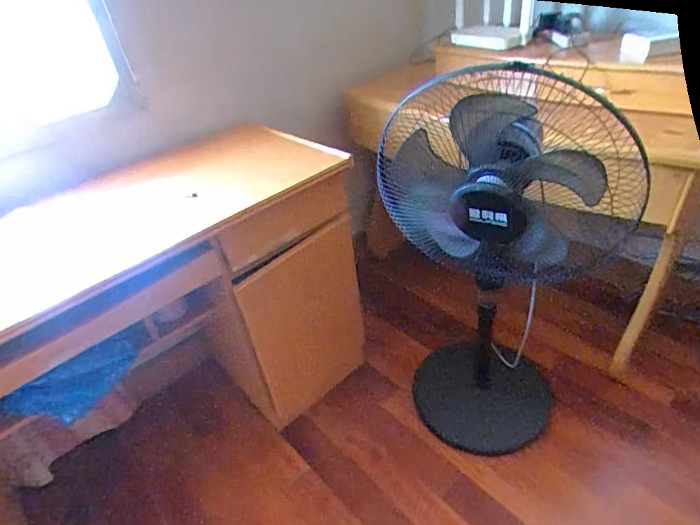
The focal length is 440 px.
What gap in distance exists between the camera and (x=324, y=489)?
3.831ft

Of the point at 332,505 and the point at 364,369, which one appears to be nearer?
the point at 332,505

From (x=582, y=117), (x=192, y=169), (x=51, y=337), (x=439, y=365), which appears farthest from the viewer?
(x=439, y=365)

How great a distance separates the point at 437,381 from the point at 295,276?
54.2 centimetres

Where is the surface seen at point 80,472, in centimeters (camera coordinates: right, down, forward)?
(-76.5, 59.6, 124.2)

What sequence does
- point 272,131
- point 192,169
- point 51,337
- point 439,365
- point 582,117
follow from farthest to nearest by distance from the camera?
point 439,365
point 192,169
point 272,131
point 582,117
point 51,337

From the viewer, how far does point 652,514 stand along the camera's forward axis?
1.043 meters

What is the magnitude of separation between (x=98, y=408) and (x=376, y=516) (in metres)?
0.846

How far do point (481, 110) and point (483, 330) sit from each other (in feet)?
2.348

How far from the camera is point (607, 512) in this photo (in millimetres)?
1057

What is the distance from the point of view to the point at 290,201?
3.182 feet

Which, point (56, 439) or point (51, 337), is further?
point (56, 439)

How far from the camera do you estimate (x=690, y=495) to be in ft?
3.507

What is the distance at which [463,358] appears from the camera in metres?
1.273

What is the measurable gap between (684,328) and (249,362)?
1380mm

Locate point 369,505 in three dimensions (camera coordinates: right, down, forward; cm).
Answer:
(5.0, 61.5, 110.8)

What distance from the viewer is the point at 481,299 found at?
113.9 centimetres

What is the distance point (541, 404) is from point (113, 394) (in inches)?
48.33

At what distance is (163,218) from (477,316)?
0.862 meters

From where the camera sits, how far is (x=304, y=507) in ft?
3.761

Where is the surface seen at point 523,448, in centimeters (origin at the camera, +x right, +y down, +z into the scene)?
(46.1, 49.4, 116.6)

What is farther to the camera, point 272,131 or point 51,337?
point 272,131

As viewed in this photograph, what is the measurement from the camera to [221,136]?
3.536 feet
